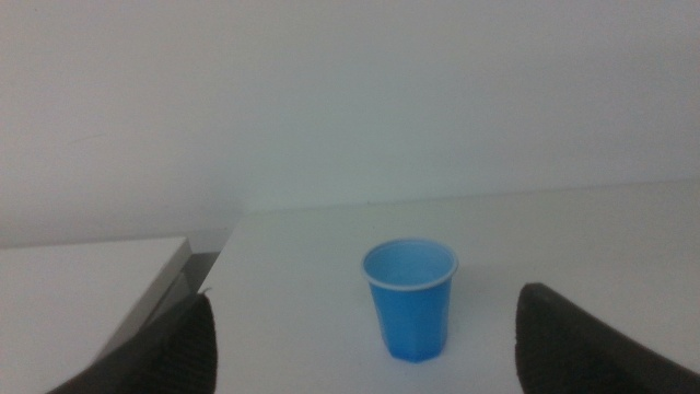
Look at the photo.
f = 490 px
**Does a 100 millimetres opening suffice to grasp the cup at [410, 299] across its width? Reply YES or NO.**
YES

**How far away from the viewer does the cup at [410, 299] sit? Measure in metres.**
approximately 0.339 metres

